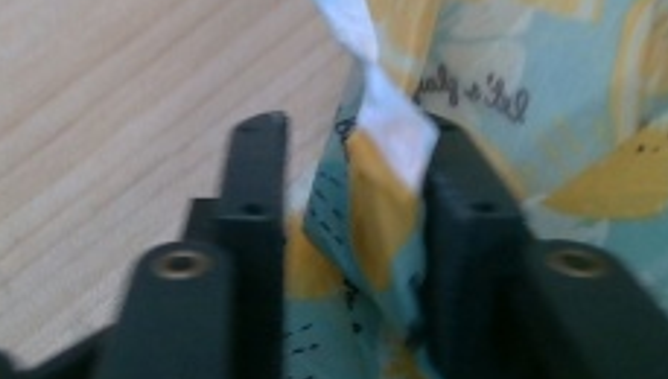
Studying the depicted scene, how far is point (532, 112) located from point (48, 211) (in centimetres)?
11.8

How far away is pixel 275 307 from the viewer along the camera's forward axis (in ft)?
0.27

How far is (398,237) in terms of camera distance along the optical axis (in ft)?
0.29

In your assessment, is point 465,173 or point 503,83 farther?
point 503,83

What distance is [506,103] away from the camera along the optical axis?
0.464 ft

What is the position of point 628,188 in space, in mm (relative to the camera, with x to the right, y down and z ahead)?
(63, -1, 142)

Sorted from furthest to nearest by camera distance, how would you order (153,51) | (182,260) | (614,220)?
(153,51) > (614,220) > (182,260)

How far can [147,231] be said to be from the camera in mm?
150

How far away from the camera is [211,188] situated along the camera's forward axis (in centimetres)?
15.2

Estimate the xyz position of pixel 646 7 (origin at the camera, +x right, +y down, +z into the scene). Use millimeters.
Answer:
(69, -41, 143)

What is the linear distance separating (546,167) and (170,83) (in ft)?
0.31

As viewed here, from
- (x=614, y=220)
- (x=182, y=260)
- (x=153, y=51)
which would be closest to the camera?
(x=182, y=260)

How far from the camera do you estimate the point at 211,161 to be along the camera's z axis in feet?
0.51

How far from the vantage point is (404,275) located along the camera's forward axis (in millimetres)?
89

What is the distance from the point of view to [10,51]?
0.17 metres

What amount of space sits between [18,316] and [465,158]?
0.11 meters

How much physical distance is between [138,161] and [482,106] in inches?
3.31

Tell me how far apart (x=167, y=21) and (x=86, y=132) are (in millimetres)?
38

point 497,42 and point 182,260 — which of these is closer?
point 182,260

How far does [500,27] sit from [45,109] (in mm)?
119

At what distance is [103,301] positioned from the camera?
0.479ft

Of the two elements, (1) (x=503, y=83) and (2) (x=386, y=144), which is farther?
(1) (x=503, y=83)

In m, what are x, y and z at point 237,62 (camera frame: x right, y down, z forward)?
(-0.025, -0.033, 0.162)
